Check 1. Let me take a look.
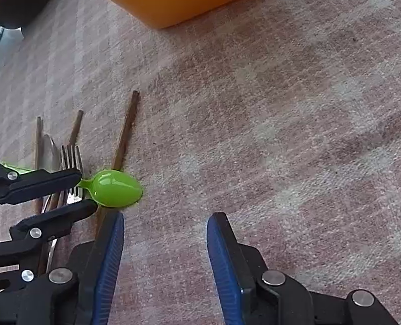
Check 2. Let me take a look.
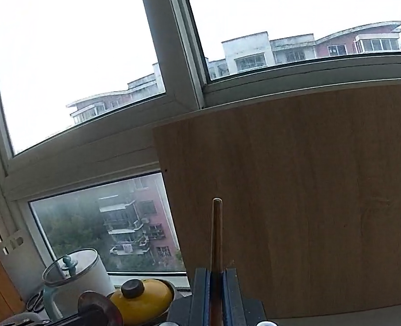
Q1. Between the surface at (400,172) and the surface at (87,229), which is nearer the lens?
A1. The surface at (400,172)

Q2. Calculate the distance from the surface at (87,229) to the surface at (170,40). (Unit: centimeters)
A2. About 58.2 cm

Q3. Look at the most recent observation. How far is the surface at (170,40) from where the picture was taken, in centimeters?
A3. About 48.2 cm

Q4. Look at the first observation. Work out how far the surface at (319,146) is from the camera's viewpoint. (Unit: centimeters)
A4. About 14.3 cm

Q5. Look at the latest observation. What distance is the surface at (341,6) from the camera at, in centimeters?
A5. About 43.5 cm

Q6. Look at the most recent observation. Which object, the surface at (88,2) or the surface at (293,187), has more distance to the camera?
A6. The surface at (88,2)

